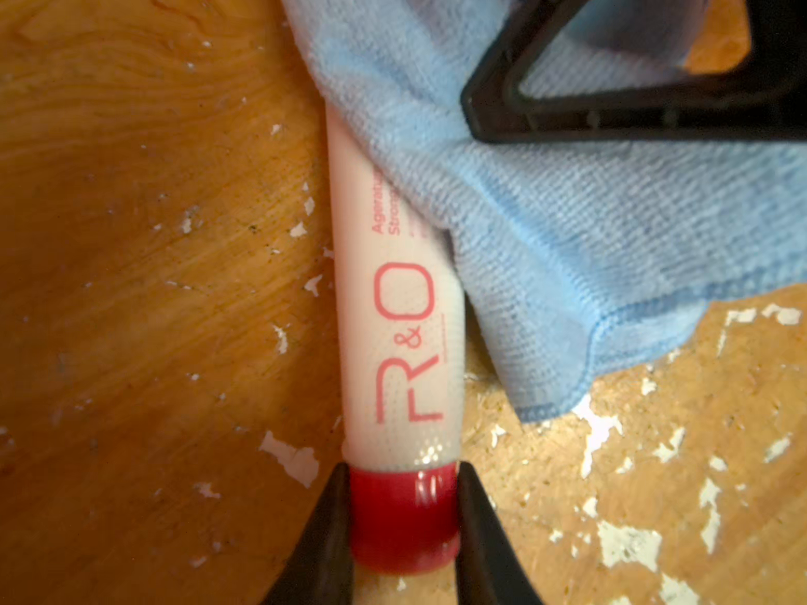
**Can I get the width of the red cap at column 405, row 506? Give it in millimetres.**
That'd be about 22 millimetres.

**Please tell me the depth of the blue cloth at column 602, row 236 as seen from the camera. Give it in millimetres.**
The camera is 86 millimetres from the blue cloth at column 602, row 236.

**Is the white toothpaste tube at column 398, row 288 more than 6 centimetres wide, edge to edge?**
No.

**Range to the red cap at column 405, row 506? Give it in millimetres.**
Approximately 78 millimetres.

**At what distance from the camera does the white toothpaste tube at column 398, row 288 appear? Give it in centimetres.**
Estimated at 8.3 centimetres.

